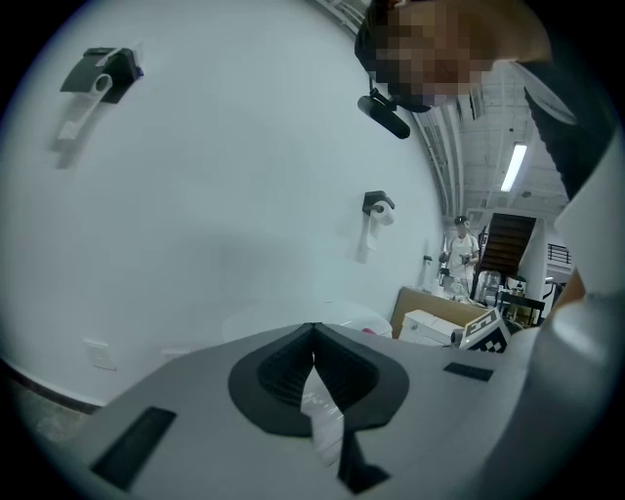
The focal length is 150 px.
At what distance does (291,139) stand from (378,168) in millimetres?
577

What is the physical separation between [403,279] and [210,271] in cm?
146.4

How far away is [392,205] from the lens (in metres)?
0.689

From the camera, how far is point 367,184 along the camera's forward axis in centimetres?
69.4

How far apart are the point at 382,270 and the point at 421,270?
4.358 ft

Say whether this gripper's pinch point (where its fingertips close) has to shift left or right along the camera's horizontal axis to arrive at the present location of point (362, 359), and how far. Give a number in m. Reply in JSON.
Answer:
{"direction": "right", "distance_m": 0.018}

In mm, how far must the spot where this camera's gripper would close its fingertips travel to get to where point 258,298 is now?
362

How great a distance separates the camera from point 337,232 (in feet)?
1.943

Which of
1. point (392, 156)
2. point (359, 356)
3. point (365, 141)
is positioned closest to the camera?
point (359, 356)

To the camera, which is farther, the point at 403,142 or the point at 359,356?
the point at 403,142

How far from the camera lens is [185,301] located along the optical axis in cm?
29.3

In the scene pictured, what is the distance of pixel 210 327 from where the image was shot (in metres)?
0.334

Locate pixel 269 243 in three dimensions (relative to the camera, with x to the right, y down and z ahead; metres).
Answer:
(-0.121, -0.016, 0.421)

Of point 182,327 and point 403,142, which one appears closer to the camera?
point 182,327

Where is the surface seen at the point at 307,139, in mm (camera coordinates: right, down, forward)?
(-12, -386, 448)

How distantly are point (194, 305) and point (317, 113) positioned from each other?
2.503 ft

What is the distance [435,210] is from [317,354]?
116.99 inches

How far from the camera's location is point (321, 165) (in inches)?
19.78

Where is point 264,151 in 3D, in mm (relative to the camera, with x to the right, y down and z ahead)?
(-133, -280, 369)

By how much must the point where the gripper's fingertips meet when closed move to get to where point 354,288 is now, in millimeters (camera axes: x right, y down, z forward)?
(219, 149, 612)

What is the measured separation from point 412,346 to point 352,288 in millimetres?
673

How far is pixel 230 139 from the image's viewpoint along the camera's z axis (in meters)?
0.307

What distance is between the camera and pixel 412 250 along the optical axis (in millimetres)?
1308

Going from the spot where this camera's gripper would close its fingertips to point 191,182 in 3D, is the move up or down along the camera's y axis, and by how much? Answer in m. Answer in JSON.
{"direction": "up", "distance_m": 0.211}

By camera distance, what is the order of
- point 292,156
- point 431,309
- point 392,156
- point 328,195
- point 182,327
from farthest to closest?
1. point 431,309
2. point 392,156
3. point 328,195
4. point 292,156
5. point 182,327

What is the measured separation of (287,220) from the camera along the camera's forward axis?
0.448 m

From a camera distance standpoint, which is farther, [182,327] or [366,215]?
[366,215]
